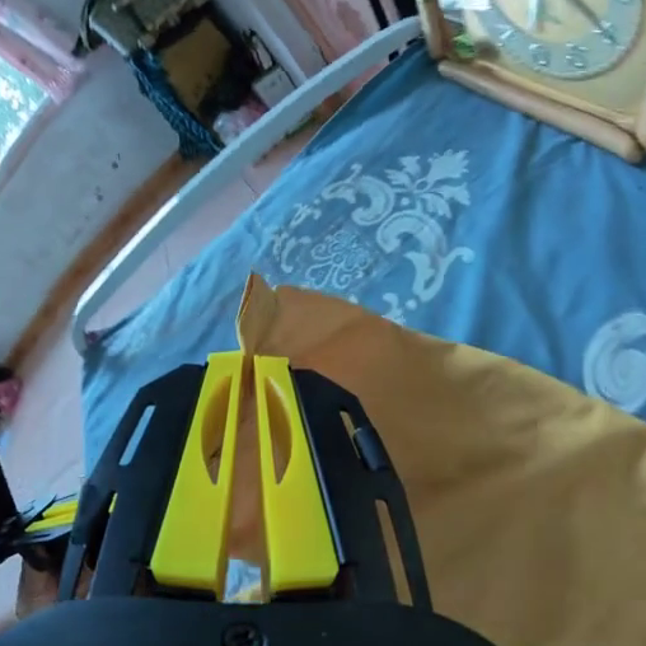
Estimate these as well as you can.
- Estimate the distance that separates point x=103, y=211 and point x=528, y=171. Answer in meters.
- My estimate is 2.617 m.
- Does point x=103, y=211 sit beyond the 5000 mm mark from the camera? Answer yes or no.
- no
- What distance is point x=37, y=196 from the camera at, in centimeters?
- 184.6 cm.
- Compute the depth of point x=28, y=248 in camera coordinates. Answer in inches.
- I'd estimate 79.1 in.
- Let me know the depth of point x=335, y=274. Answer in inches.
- Approximately 15.4 in.
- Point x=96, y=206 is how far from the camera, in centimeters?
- It's roughly 211.5 cm from the lens.
